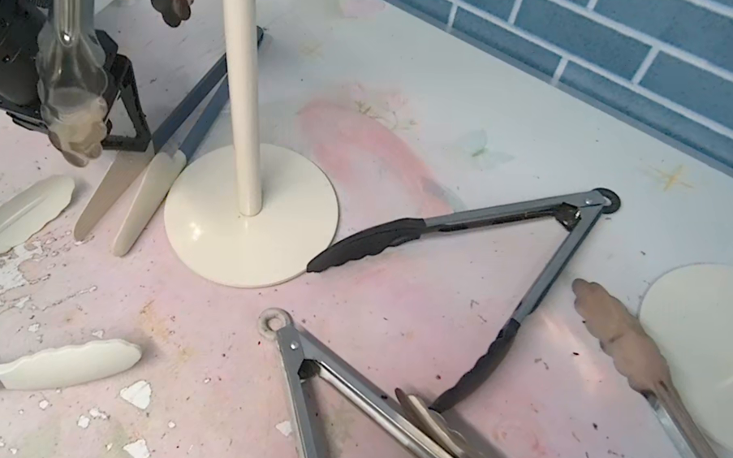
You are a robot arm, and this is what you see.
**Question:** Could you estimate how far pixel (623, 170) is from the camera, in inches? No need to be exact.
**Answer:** 21 inches

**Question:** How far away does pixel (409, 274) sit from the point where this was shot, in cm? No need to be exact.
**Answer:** 44 centimeters

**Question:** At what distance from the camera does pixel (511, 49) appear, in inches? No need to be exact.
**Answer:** 25 inches

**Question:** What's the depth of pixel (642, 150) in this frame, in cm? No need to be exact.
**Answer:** 55 centimeters

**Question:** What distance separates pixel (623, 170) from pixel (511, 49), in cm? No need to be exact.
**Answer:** 18 centimeters

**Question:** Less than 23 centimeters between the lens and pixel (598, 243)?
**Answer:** no

